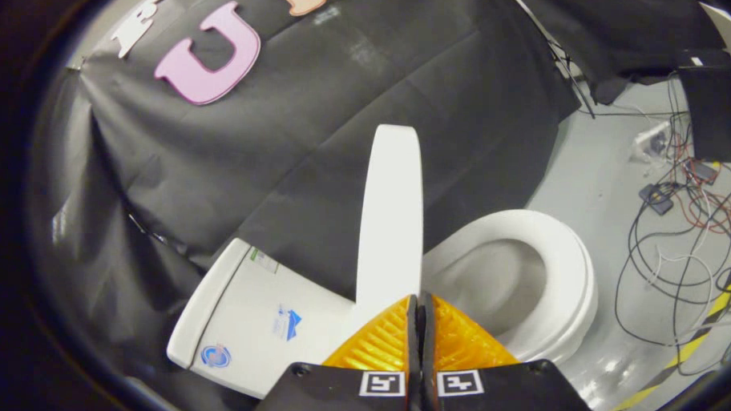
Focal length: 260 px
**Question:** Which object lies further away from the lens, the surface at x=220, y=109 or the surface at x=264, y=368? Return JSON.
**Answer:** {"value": "surface at x=220, y=109"}

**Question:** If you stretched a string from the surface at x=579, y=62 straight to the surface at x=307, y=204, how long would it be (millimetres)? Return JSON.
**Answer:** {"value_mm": 1311}

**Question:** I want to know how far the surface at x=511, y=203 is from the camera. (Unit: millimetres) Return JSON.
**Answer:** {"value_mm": 833}

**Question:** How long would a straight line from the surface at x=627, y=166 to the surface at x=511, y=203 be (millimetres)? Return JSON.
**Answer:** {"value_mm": 470}

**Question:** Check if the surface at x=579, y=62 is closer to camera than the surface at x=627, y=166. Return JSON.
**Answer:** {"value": false}

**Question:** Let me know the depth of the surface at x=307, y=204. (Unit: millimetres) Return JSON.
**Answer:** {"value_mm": 710}

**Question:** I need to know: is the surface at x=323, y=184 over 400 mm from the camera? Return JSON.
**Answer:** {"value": true}

